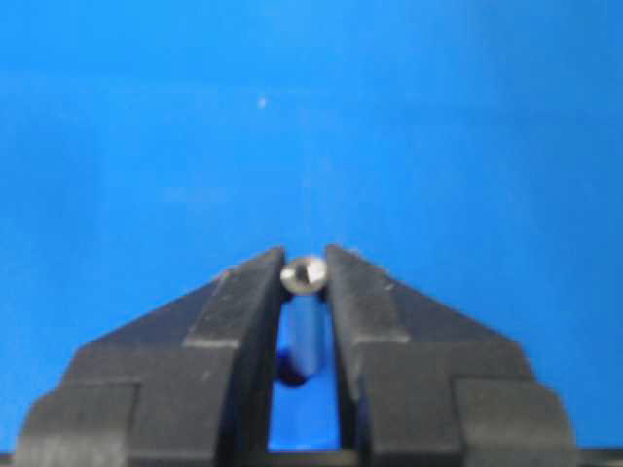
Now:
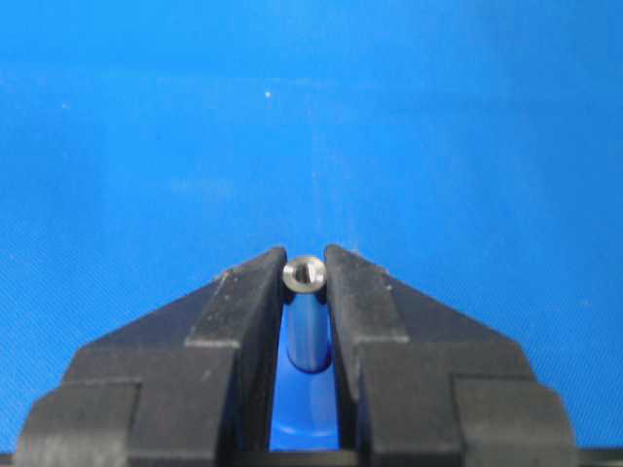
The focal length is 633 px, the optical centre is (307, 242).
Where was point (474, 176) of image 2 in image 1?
[462, 187]
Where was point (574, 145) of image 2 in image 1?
[563, 157]
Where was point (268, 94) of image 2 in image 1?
[261, 103]
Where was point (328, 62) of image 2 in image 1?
[323, 71]
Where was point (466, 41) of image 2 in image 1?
[460, 50]
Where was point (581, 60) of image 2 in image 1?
[574, 72]
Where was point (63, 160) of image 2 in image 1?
[60, 165]
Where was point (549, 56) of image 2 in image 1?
[542, 67]
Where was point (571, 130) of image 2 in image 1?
[561, 143]
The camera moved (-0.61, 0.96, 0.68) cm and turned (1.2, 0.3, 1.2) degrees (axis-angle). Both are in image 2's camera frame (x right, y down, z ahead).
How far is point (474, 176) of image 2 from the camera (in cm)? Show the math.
Same point in image 1: (462, 187)
Lens distortion: small
With the camera's turn undone = (462, 187) rotated by (-1.2, -0.3, -1.2) degrees = (457, 197)
Parallax in y = 197 - 176 = 21 px
Pixels from centre = 197 - 242 = -45 px
Depth = (focal length · move down - pixels from centre · move ahead) / parallax = (633 · 0.96 - (-45) · 0.68) / 21 = (607.68 - (-30.6)) / 21 = 638.28 / 21 = 30.4 cm
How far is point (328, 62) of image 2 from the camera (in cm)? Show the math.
Same point in image 1: (323, 71)
Lens distortion: small
With the camera's turn undone = (323, 71) rotated by (-1.2, -0.3, -1.2) degrees = (316, 85)
Parallax in y = 85 - 62 = 23 px
Pixels from centre = 85 - 242 = -157 px
Depth = (focal length · move down - pixels from centre · move ahead) / parallax = (633 · 0.96 - (-157) · 0.68) / 23 = (607.68 - (-106.76)) / 23 = 714.44 / 23 = 31.1 cm
